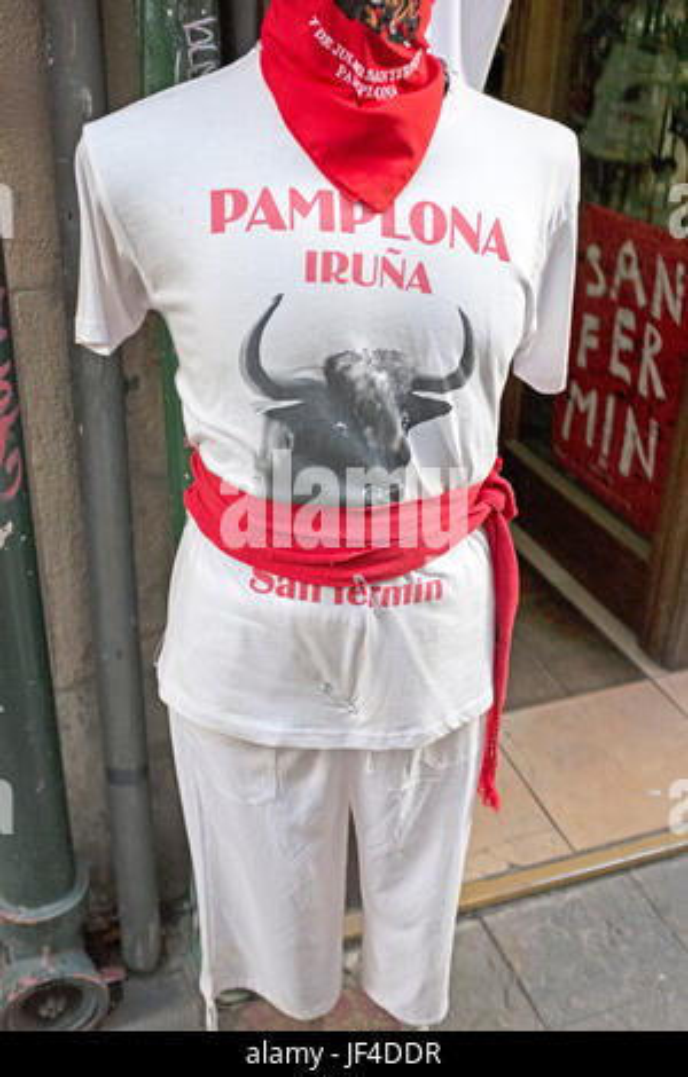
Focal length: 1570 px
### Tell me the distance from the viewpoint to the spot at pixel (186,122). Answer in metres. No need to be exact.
1.16m.

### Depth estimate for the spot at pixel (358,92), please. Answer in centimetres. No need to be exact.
114cm.

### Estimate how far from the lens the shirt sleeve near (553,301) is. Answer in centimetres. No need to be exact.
130cm.

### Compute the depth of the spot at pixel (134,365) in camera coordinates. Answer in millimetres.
1462mm.

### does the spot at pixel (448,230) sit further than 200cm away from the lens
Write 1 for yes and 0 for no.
0

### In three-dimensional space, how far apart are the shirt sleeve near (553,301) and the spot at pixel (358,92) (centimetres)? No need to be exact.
26cm.

